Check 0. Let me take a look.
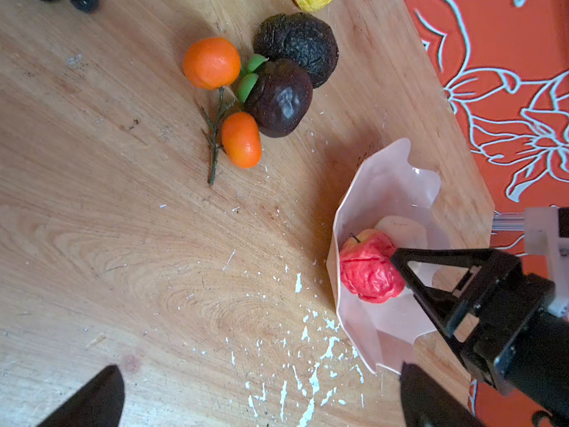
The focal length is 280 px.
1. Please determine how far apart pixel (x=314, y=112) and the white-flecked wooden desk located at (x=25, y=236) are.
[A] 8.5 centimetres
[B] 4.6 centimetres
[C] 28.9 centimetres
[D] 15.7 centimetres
[C]
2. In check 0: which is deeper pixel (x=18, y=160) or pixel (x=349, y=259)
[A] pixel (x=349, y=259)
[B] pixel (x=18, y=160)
[A]
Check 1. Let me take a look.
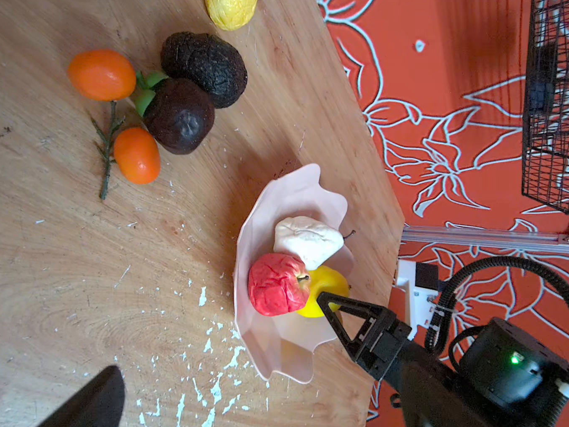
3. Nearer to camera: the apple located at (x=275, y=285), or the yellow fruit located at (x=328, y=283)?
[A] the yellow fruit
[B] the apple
[B]
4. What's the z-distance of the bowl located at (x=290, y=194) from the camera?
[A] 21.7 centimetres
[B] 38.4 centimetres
[B]
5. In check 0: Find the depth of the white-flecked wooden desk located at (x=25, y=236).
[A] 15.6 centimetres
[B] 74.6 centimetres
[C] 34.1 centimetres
[A]
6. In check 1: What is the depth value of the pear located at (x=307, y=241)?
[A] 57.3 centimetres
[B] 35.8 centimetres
[B]
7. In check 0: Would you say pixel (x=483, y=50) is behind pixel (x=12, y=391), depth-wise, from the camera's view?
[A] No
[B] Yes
[B]
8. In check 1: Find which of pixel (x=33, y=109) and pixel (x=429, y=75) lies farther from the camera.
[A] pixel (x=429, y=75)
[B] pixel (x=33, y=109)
[A]
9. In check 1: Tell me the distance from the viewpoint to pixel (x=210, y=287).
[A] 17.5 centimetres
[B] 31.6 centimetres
[B]
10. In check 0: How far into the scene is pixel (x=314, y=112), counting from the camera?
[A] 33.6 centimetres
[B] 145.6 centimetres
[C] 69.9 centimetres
[A]
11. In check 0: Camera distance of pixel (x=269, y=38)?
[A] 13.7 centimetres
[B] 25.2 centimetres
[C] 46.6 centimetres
[B]
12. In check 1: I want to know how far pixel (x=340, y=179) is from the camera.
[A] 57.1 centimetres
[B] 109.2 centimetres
[A]
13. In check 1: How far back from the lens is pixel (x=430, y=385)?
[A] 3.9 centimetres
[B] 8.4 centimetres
[B]
